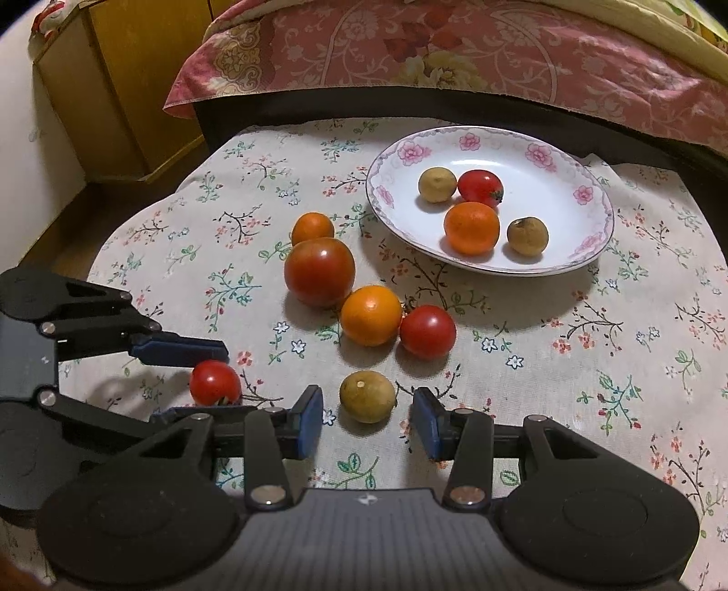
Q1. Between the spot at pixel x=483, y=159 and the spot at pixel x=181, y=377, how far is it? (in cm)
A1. That's roughly 30 centimetres.

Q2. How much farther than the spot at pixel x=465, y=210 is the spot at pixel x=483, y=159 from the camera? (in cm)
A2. That's about 7 centimetres.

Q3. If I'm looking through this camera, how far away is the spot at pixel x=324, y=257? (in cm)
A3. Approximately 19 centimetres.

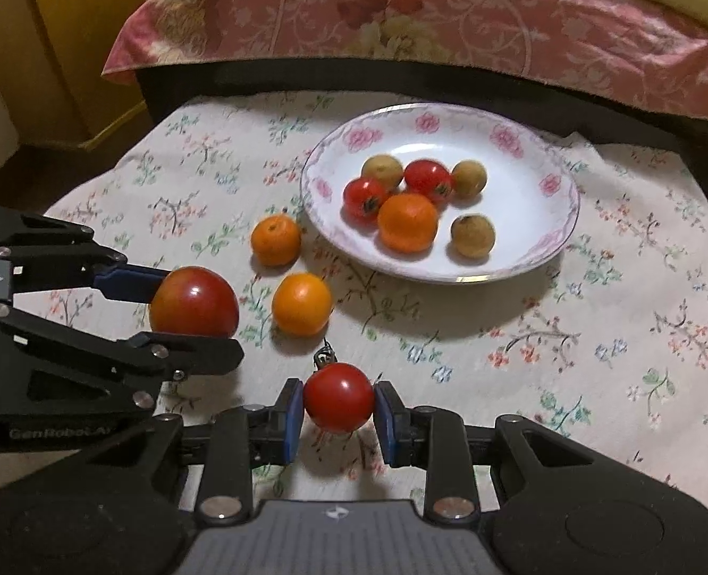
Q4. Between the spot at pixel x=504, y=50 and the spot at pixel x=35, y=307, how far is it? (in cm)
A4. That's roughly 44 centimetres.

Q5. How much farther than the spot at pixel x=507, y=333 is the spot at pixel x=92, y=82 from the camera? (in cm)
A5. That's about 43 centimetres.

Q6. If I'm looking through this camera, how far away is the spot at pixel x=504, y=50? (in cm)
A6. Approximately 28 centimetres.

